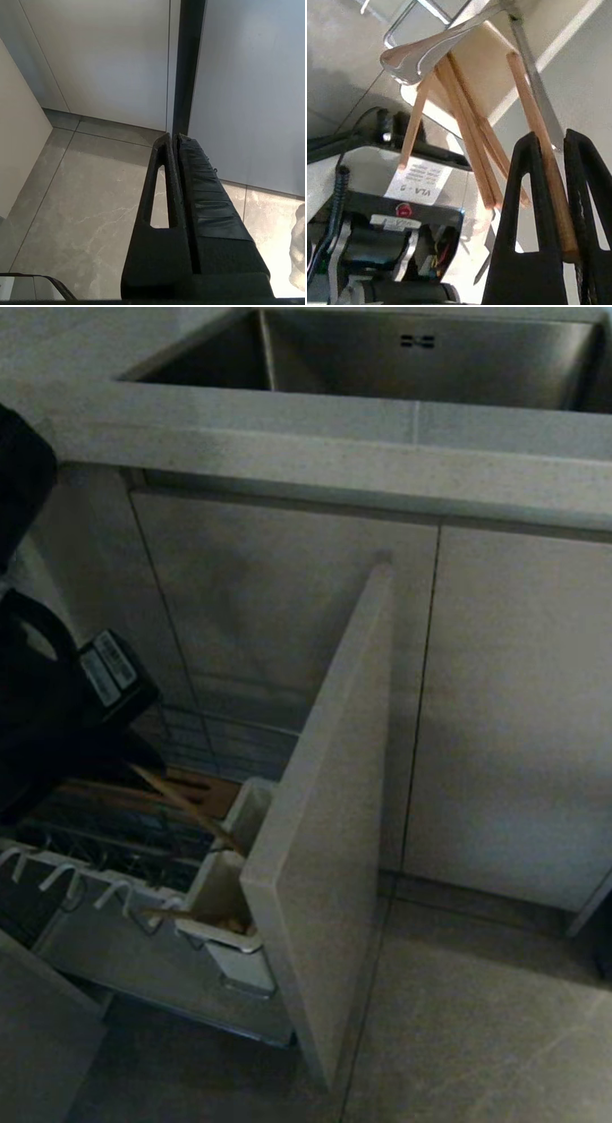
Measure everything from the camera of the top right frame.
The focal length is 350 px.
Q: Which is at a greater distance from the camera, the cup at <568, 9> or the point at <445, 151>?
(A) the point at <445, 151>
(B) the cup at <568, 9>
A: A
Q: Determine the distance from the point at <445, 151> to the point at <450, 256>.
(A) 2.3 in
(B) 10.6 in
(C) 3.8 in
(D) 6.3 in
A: B
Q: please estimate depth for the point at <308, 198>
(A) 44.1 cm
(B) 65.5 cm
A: B
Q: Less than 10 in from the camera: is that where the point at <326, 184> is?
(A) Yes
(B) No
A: B
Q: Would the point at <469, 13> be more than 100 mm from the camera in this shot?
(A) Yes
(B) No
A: A
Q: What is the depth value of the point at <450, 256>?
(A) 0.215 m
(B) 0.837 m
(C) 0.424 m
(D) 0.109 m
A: B
